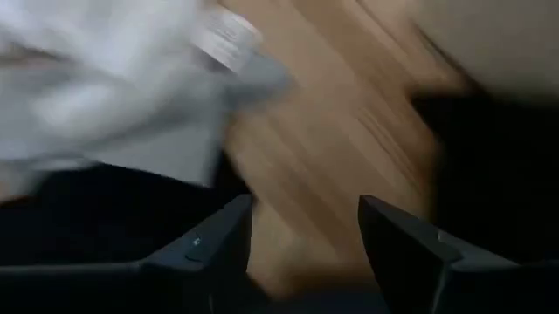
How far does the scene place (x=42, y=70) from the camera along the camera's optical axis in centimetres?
21.4

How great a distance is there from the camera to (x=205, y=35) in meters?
0.238

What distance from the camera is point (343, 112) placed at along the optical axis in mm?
254

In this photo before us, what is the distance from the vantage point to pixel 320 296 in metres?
0.232

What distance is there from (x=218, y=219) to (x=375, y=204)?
0.051m

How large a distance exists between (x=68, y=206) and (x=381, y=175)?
266mm

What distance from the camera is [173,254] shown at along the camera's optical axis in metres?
0.062

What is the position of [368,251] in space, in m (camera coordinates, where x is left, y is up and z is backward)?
(-0.029, -0.033, -0.098)

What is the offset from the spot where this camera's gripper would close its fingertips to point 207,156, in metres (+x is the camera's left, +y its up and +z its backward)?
(0.074, 0.019, -0.123)

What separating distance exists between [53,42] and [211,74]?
116mm

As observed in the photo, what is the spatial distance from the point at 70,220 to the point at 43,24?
0.151m

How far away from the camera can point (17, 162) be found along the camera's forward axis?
221 millimetres

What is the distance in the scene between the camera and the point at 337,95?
254 mm

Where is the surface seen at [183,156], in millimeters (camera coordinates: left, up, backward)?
(81, 1, -227)

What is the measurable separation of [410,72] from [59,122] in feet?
0.919

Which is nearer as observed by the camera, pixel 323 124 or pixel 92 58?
pixel 92 58

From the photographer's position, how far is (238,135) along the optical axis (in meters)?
0.255

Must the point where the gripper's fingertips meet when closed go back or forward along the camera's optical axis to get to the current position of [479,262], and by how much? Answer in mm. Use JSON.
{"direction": "back", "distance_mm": 50}

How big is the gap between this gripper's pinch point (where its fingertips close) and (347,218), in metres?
0.153

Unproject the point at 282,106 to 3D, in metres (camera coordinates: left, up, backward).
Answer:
(0.002, 0.046, -0.255)

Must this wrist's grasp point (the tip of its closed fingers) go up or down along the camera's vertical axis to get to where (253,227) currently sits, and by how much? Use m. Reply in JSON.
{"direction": "down", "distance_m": 0.044}

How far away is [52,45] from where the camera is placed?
21.0 centimetres

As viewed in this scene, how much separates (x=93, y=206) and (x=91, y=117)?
0.258 ft
